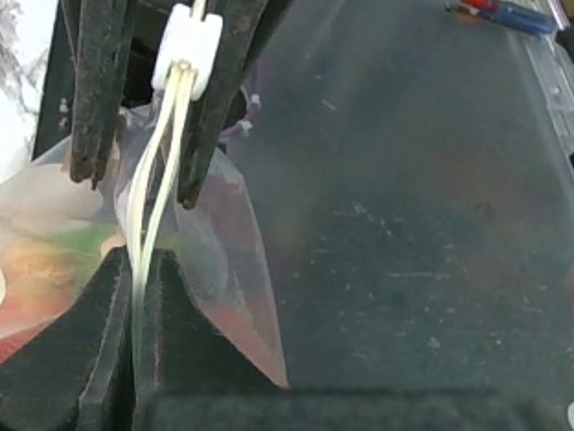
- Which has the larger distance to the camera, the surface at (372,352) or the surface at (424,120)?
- The surface at (424,120)
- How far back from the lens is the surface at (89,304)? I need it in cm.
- Approximately 11 cm
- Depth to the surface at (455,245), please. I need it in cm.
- Approximately 66 cm
